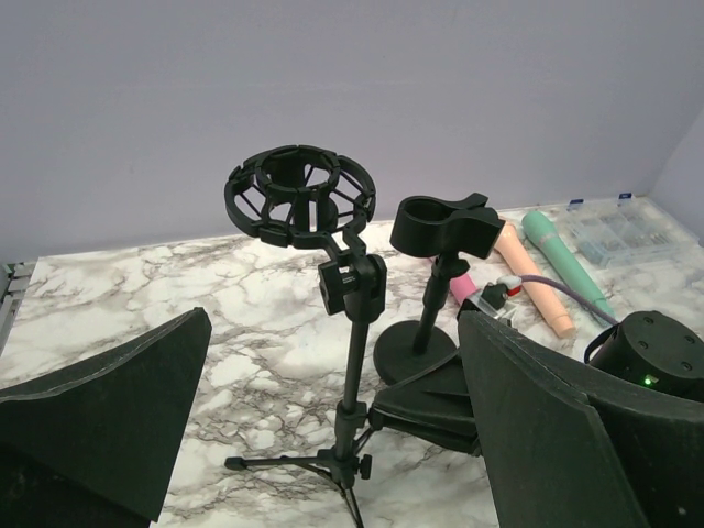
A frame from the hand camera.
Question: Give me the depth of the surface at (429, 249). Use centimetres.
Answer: 39

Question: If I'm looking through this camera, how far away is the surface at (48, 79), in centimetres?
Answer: 49

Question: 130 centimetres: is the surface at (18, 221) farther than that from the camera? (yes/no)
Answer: no

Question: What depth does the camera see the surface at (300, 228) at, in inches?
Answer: 10

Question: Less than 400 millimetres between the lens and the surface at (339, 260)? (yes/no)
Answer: yes

